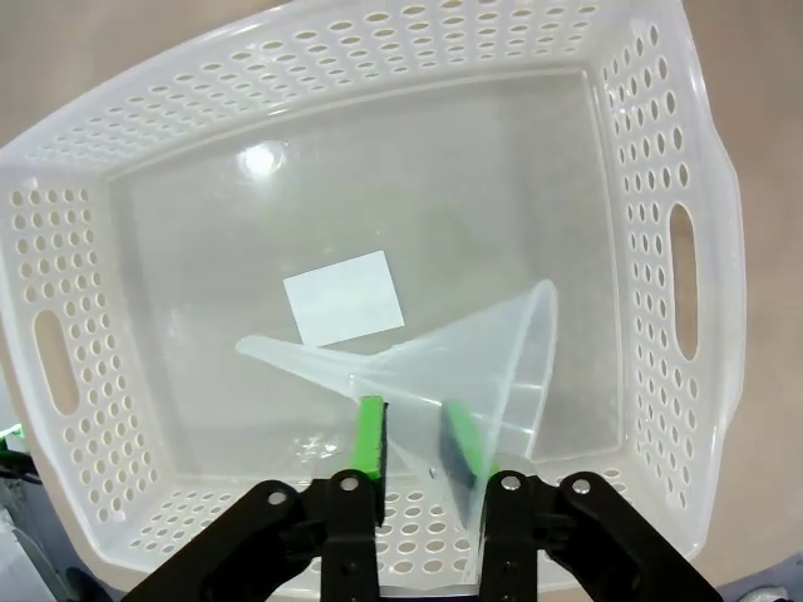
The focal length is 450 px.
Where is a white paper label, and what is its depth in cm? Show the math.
Location: (343, 296)
Opposite edges: (294, 316), (394, 287)
Size in the image = √((394 - 294)² + (316 - 287)²) = 104 px
Real size ≈ 5.1 cm
Distance from the camera = focal length · real size / size in the image = 450 · 5.1 / 104 = 22.1 cm
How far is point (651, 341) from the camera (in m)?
0.17
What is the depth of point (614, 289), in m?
0.19
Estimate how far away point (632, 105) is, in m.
0.15
